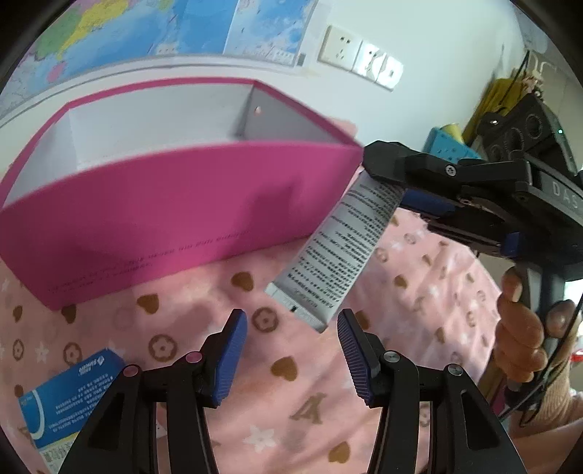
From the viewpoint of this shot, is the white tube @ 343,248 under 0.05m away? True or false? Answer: False
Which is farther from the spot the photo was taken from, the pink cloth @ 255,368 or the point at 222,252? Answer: point at 222,252
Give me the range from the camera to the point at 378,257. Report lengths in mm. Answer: 233
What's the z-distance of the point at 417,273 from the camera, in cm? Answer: 23.3
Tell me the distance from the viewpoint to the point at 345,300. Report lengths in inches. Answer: 7.3
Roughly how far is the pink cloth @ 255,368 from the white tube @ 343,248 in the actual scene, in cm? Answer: 9.4
